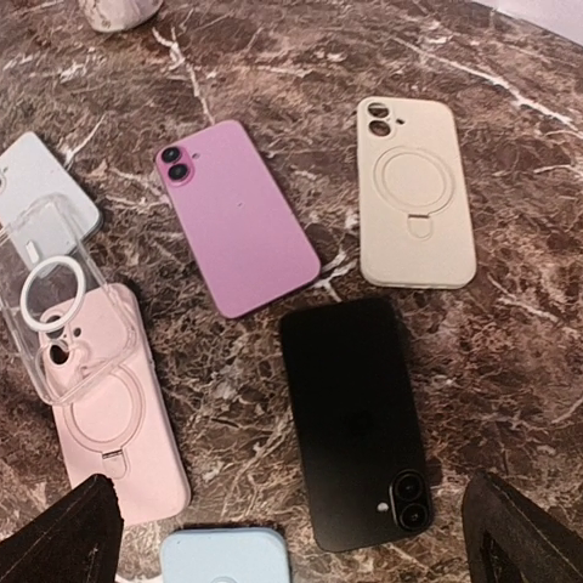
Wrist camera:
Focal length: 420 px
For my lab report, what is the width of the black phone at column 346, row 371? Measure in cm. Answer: 7.0
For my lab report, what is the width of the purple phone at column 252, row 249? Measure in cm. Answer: 6.9
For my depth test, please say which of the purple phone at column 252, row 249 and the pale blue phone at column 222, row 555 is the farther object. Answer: purple phone
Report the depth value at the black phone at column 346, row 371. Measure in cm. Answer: 23.8
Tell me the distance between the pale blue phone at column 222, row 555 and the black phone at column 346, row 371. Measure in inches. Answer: 5.1
